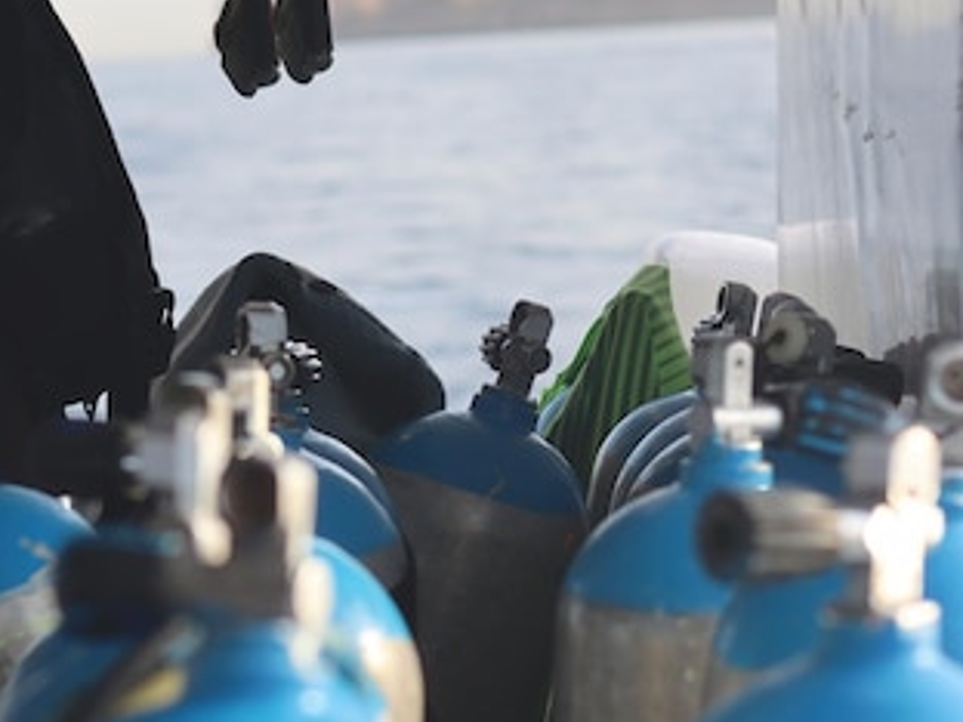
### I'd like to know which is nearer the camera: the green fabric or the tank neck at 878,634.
The tank neck.

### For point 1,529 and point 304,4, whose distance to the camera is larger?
Point 304,4.

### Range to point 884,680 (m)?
2.30 meters.

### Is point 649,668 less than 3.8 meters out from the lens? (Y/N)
Y.

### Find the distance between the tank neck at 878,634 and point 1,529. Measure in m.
0.64 meters.

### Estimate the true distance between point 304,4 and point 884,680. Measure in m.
1.44 meters.

